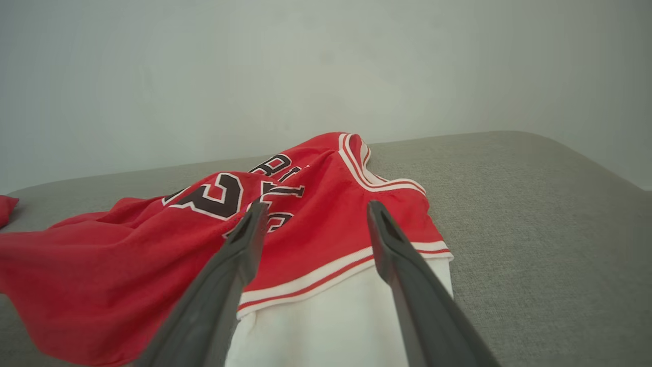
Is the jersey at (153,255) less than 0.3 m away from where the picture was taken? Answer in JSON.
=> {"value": true}
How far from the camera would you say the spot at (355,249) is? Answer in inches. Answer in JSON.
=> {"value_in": 7.4}
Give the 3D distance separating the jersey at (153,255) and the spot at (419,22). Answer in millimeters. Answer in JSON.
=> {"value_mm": 510}
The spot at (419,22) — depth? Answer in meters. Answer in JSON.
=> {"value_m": 0.424}
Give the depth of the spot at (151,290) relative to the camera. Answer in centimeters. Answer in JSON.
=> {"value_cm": 16.6}
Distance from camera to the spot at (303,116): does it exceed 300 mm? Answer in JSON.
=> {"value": true}
